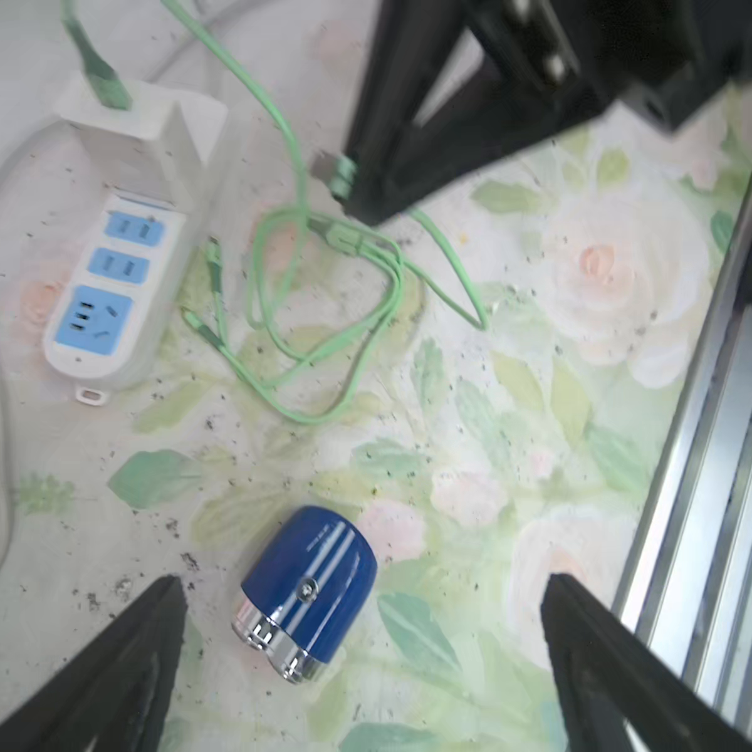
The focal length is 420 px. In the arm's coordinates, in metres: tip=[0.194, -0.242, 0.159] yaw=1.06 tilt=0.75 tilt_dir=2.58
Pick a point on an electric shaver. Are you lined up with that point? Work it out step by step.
Electric shaver: at (306, 593)
Spot straight below the gripper: (356, 542)
Error right in the image ~ -0.024 m
Error up in the image ~ -0.020 m
Image right, in the arm's axes = (cos(yaw), sin(yaw)) = (cos(1.06), sin(1.06)) = (0.489, 0.872)
Image up, in the arm's axes = (-sin(yaw), cos(yaw)) = (-0.872, 0.489)
Move = error right * image right + error up * image up = -0.024 * (0.489, 0.872) + (-0.020) * (-0.872, 0.489) = (0.006, -0.031) m
Goal = tip + move = (0.194, -0.242) + (0.006, -0.031) = (0.200, -0.273) m
Distance to move = sqrt(0.006**2 + (-0.031)**2) = 0.032 m
Lined up (within 0.02 m)? 0.032 >= 0.02, so no
